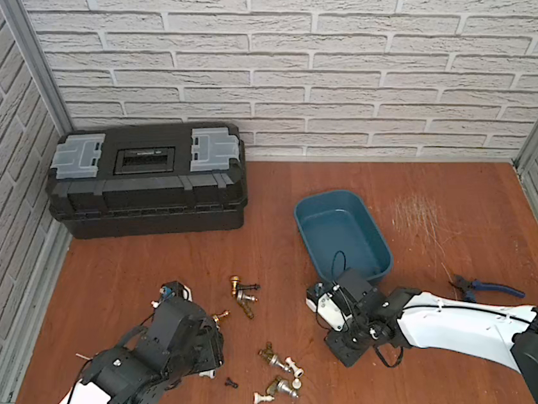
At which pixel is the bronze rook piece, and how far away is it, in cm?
(271, 389), 84.8 cm
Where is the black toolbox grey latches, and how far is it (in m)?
(167, 176), 0.955 m
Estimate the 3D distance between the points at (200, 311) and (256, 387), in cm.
28.3
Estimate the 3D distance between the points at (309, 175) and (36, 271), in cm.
69.0
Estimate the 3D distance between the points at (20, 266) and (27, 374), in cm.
23.6
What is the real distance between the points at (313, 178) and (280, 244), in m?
0.220
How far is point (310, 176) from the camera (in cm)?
120.1
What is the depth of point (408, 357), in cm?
90.1
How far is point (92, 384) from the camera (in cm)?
54.5
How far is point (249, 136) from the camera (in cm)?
121.7
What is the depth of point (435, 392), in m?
0.861
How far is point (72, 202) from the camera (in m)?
0.954
